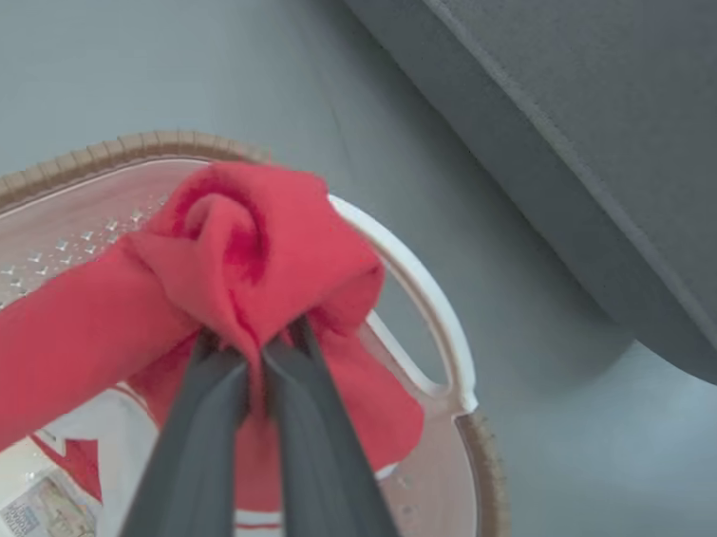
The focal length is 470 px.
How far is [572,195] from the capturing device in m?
0.34

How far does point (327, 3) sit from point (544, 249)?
12.74 inches

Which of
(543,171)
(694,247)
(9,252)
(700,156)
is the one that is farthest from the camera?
(543,171)

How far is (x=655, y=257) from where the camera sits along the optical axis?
318mm

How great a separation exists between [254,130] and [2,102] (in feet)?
0.65

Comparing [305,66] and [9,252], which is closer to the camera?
[9,252]

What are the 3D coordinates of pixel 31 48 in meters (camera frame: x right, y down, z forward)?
(-0.257, -0.176, 0.319)

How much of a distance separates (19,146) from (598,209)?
40.2 centimetres

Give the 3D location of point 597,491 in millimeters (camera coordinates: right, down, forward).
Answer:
(190, 180, 411)

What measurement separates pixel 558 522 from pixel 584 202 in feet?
0.80

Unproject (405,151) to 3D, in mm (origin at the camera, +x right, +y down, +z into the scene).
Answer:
(43, -110, 444)

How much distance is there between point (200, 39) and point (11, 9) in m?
0.16

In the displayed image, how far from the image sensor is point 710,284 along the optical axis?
0.30 m

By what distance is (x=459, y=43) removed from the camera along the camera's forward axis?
328mm

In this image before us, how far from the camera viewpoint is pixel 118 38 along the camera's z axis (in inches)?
13.95

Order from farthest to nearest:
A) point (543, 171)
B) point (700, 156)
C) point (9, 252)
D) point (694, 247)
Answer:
1. point (543, 171)
2. point (694, 247)
3. point (700, 156)
4. point (9, 252)

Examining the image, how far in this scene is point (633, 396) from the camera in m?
0.46

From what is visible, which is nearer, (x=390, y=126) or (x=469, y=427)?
(x=469, y=427)

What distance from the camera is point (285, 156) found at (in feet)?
1.27

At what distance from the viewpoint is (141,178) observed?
19.0cm

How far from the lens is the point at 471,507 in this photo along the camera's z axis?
0.619 feet

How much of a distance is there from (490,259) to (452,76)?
168 millimetres

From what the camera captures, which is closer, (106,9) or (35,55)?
(35,55)
